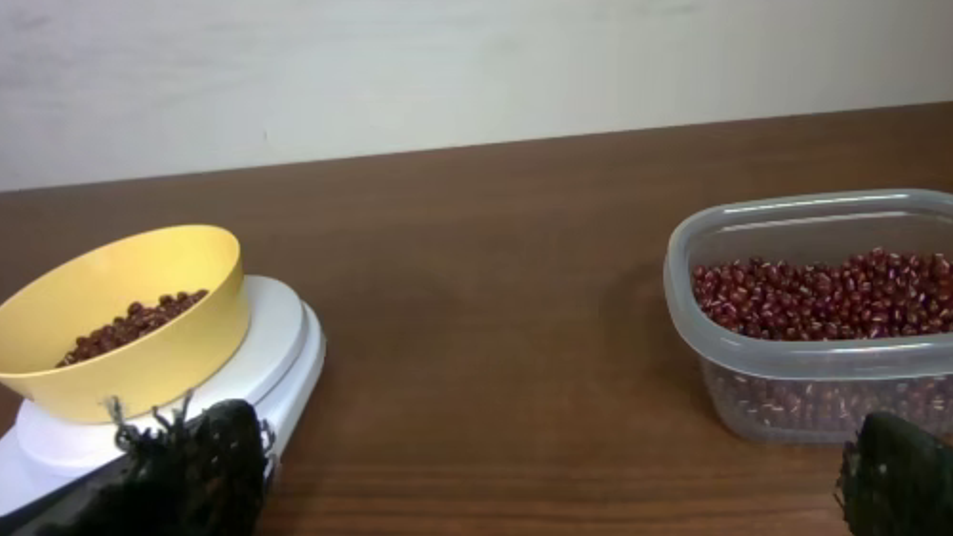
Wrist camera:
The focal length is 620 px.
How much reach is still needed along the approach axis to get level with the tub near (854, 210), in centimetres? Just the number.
22.3
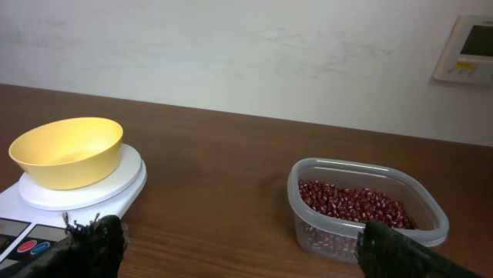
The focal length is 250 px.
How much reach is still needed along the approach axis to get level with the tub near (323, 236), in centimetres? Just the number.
12.5
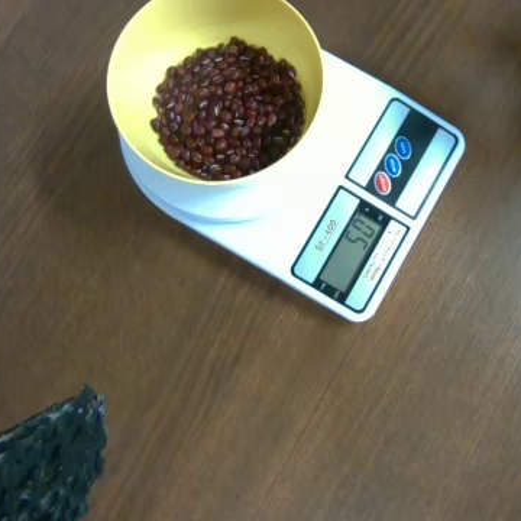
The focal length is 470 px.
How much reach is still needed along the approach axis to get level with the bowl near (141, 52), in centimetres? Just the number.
22.8
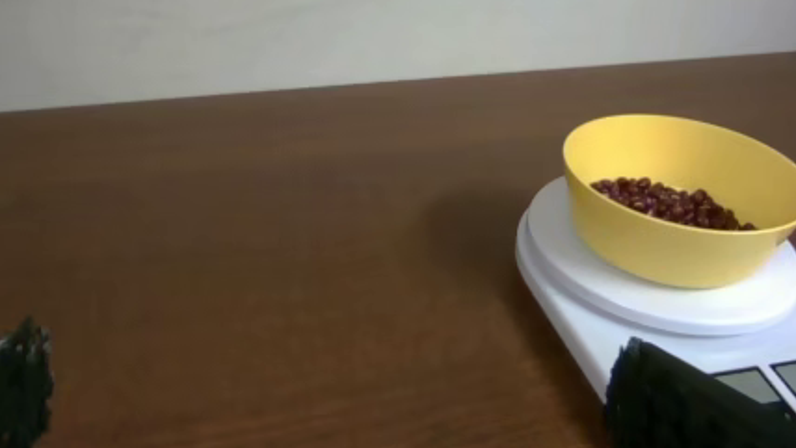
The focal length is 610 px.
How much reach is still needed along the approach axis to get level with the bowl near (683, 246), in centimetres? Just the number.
16.2
